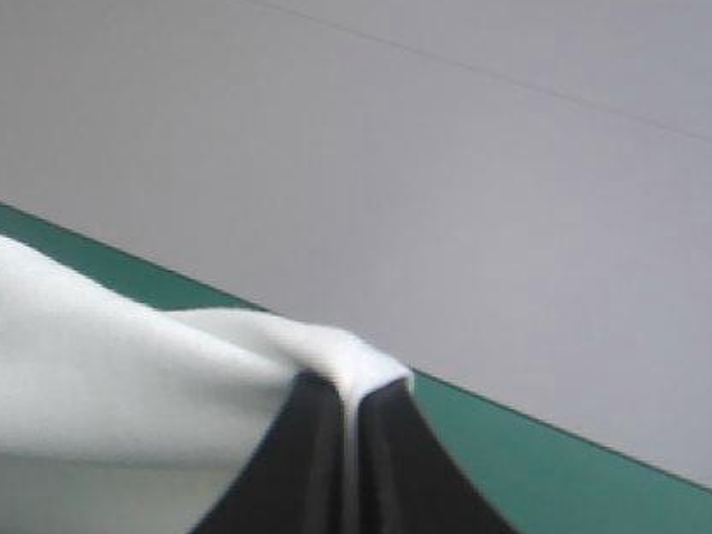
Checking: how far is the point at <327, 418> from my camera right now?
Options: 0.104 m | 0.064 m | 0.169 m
0.104 m
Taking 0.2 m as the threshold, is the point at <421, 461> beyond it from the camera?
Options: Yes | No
No
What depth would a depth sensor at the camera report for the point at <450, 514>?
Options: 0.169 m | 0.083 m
0.083 m
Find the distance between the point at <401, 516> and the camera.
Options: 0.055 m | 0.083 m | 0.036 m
0.083 m
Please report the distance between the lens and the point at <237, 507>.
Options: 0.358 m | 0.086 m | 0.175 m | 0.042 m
0.086 m
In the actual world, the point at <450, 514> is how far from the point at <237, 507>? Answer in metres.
0.021 m
